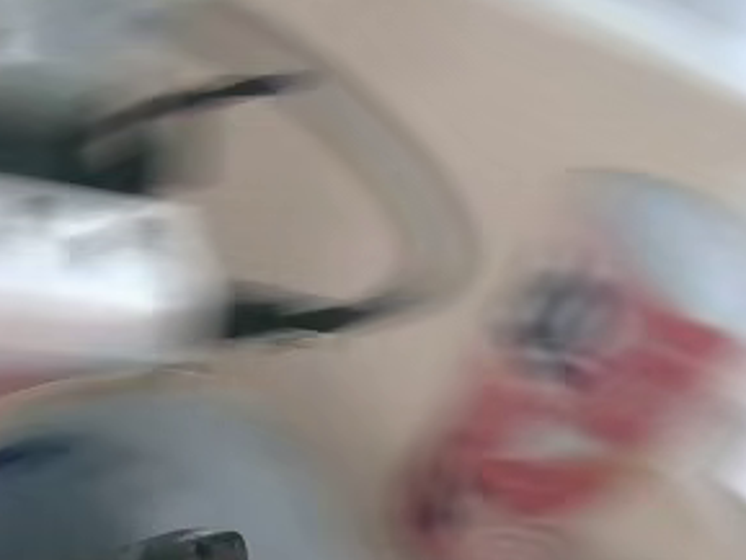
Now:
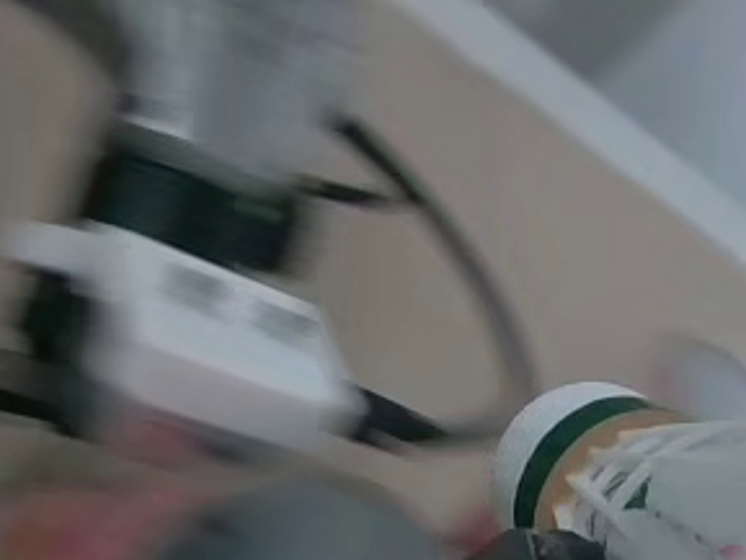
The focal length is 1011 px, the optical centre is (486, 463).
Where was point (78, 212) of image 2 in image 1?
out of view
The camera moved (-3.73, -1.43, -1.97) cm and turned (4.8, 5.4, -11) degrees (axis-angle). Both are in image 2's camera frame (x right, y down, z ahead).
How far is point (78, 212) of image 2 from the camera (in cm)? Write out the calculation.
Match in image 1: out of view, so can't triangulate
Estimated depth ≈ 24.3 cm
